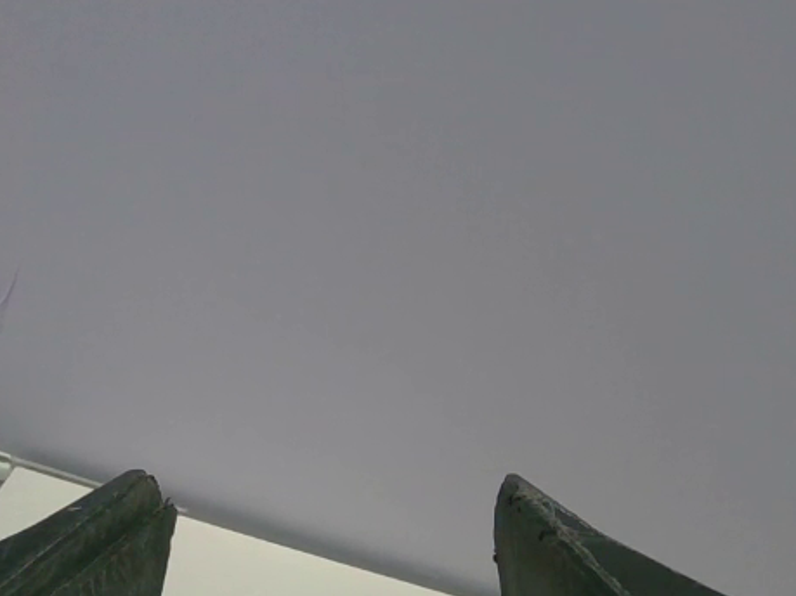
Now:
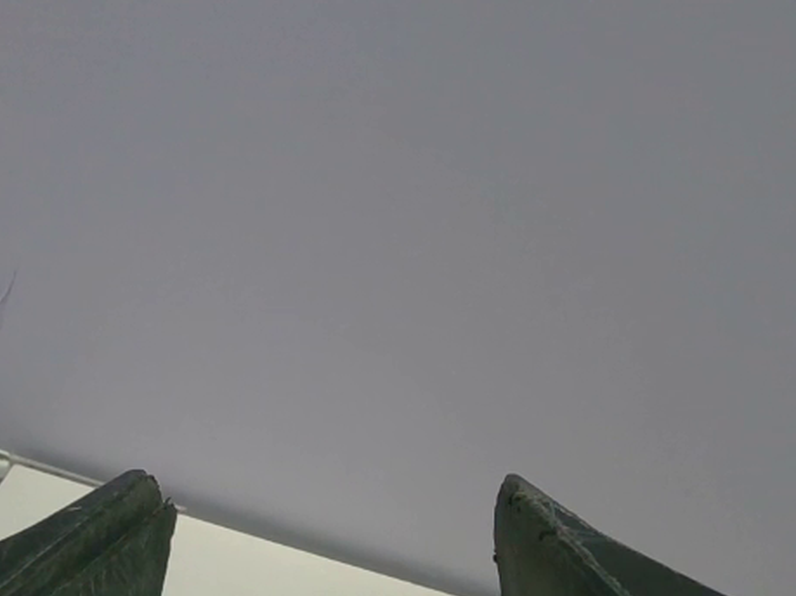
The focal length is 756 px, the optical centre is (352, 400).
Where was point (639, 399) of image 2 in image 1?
[639, 399]
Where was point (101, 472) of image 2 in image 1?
[100, 473]
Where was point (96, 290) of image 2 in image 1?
[96, 291]
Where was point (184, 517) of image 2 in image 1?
[184, 518]
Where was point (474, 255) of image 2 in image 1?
[473, 255]
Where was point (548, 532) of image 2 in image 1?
on the gripper
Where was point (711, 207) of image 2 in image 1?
[711, 206]
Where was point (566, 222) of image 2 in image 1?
[565, 222]
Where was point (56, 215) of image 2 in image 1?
[56, 217]
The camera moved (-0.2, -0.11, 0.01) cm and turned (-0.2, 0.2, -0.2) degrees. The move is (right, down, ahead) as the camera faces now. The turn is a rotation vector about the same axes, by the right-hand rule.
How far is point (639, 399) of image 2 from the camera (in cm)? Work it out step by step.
In image 1: (639, 399)
Lens distortion: small
Without the rotation = (639, 399) rotated by (0.2, -0.2, 0.2) degrees = (636, 397)
Disparity in x = 636 - 639 = -3 px, too small to triangulate
Depth by eye ≈ 60.0 cm
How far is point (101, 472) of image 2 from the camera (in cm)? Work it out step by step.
In image 1: (100, 473)
Lens distortion: small
Without the rotation = (100, 473) rotated by (0.2, -0.2, 0.2) degrees = (97, 470)
Disparity in x = 97 - 101 = -4 px, too small to triangulate
Depth by eye ≈ 70.7 cm
